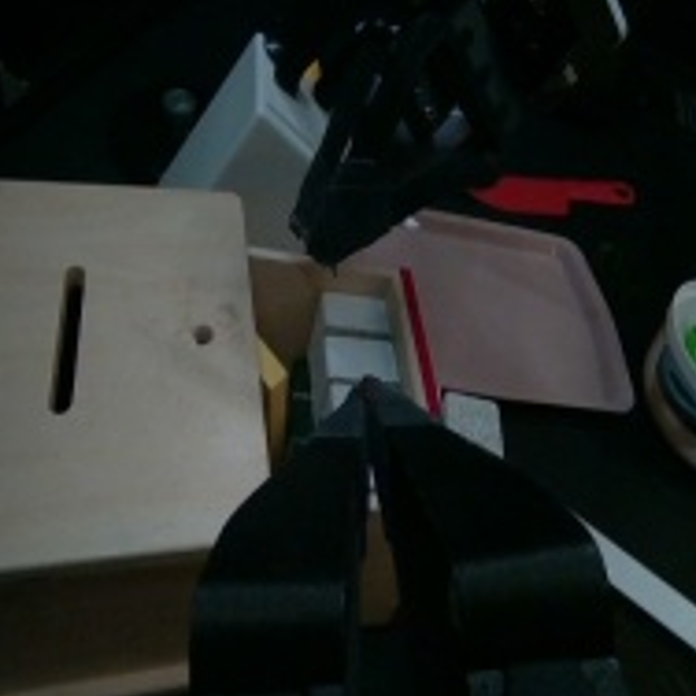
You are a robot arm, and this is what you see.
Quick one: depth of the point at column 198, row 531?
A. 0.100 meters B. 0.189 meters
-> B. 0.189 meters
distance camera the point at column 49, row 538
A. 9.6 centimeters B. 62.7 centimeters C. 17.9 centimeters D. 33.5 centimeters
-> C. 17.9 centimeters
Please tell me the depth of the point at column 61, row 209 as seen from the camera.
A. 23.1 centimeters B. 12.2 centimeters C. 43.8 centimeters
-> A. 23.1 centimeters
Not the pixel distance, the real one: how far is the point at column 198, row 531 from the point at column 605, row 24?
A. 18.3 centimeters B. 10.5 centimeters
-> A. 18.3 centimeters
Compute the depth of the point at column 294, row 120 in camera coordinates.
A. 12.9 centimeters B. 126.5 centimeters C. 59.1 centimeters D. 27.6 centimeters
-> D. 27.6 centimeters
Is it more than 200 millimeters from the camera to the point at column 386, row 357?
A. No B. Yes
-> B. Yes
